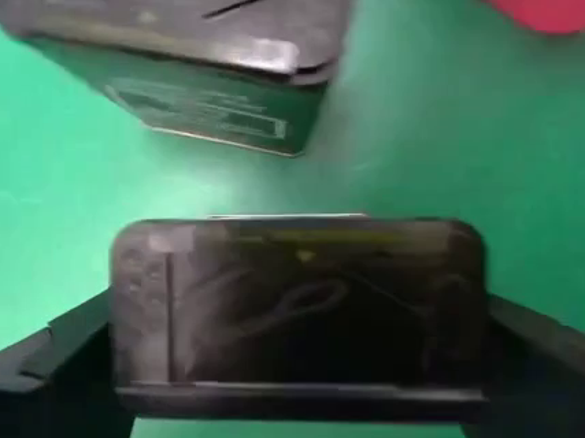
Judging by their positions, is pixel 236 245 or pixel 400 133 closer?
pixel 236 245

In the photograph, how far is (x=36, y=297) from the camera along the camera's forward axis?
0.147 metres

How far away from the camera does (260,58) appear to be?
0.065 m

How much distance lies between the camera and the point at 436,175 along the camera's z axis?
0.152 m

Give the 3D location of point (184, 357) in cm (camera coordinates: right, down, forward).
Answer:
(-1.6, 2.1, 6.4)

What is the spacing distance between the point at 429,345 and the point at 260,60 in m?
0.048

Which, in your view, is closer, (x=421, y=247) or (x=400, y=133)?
(x=421, y=247)

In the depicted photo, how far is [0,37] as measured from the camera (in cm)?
14.5

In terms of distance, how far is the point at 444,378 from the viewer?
0.216 ft

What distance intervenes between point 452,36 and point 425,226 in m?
0.110

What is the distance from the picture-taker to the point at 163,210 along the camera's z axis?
0.487 ft

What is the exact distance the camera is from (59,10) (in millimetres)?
64

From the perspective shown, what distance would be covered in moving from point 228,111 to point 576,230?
0.124 metres

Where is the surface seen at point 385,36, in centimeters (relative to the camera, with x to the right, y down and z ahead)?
(3.0, -6.1, 15.0)

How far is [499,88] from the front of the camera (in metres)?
0.153

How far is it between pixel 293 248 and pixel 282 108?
1.22 inches

